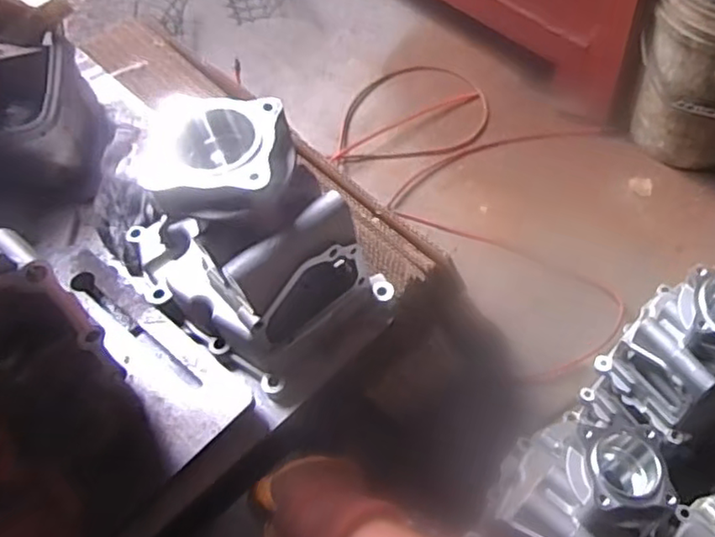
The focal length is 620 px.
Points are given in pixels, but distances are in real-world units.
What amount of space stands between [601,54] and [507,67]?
31.5 cm

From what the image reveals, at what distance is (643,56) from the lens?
1239mm

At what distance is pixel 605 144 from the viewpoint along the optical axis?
4.428ft

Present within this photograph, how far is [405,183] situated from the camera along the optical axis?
4.557ft

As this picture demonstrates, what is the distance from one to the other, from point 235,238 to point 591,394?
0.64 meters

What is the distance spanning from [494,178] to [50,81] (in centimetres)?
89.6

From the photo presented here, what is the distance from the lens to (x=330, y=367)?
59.4cm

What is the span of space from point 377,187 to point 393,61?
45.3cm

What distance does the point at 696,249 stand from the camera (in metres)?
1.18

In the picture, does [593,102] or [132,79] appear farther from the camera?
[593,102]

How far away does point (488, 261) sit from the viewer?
4.139 ft

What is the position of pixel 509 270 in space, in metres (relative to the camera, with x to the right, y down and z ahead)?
(0.310, 0.003, 1.235)

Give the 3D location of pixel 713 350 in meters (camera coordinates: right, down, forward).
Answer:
(0.409, 0.093, 0.661)

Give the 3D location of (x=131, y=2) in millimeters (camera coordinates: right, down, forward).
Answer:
(-516, -616, 1615)

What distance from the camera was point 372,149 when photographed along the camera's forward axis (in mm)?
1465

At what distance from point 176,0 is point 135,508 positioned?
1534mm

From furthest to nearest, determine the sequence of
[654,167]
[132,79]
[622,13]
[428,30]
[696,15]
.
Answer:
[428,30] → [654,167] → [622,13] → [696,15] → [132,79]

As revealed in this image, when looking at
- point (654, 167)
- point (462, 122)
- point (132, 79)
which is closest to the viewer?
point (132, 79)

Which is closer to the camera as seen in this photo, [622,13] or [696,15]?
[696,15]

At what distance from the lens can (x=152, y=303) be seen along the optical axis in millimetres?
626

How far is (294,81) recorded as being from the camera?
1.63m

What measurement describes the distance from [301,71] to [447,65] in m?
0.37

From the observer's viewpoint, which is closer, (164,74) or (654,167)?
(164,74)
